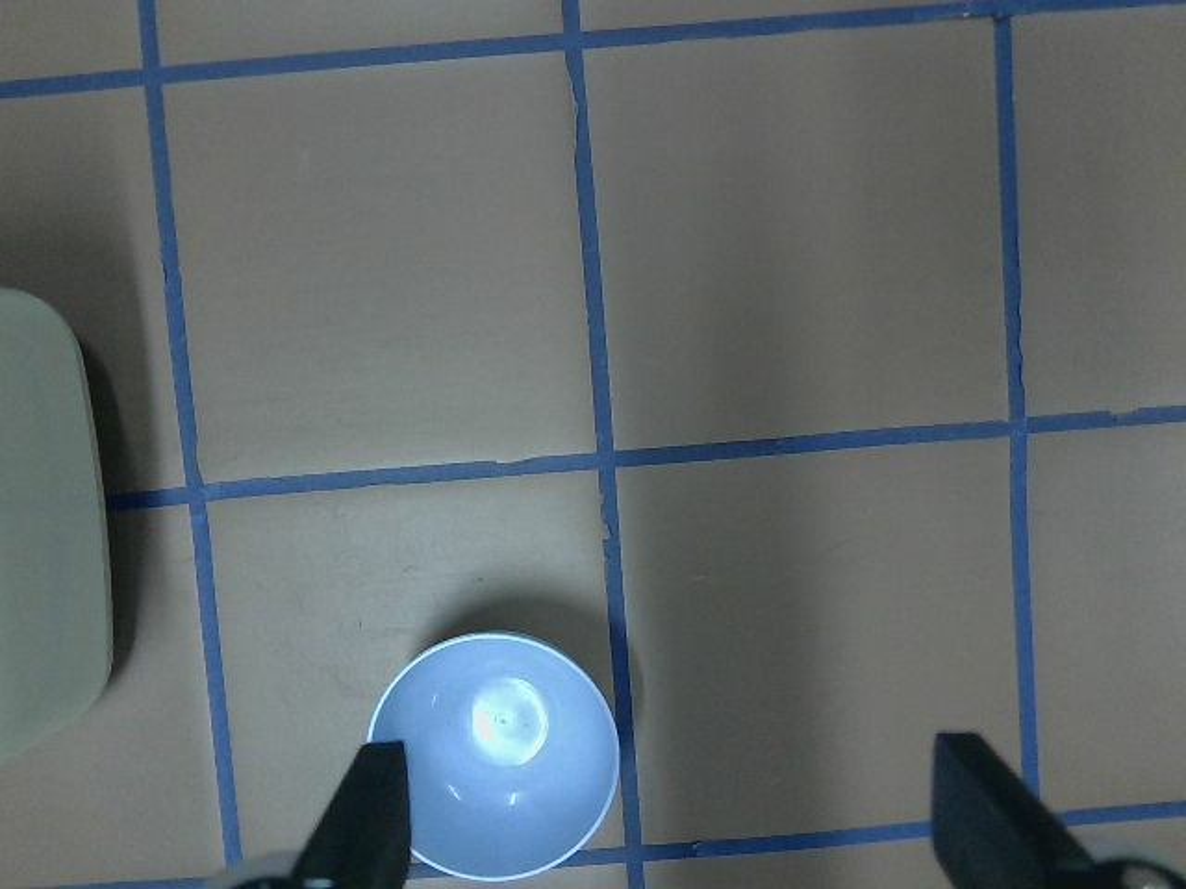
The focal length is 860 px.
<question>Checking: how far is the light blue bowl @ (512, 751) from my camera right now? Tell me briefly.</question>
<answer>About 512 millimeters from the camera.</answer>
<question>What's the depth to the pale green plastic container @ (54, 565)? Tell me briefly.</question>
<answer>About 443 millimeters from the camera.</answer>
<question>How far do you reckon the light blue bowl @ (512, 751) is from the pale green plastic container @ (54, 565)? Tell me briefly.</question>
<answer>approx 268 millimeters</answer>
